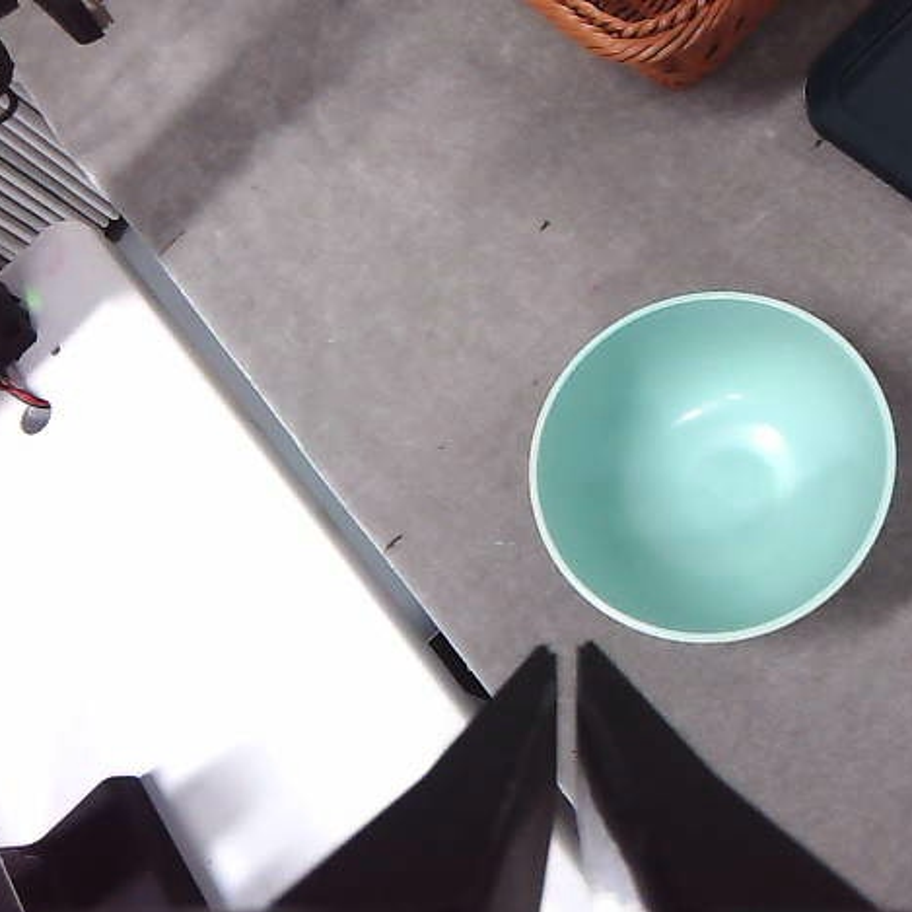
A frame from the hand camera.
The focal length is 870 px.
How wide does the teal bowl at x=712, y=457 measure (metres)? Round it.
0.12
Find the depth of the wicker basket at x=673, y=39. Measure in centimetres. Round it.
33
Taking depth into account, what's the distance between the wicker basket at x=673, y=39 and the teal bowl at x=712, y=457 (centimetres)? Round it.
16
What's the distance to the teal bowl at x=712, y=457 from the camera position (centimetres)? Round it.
34
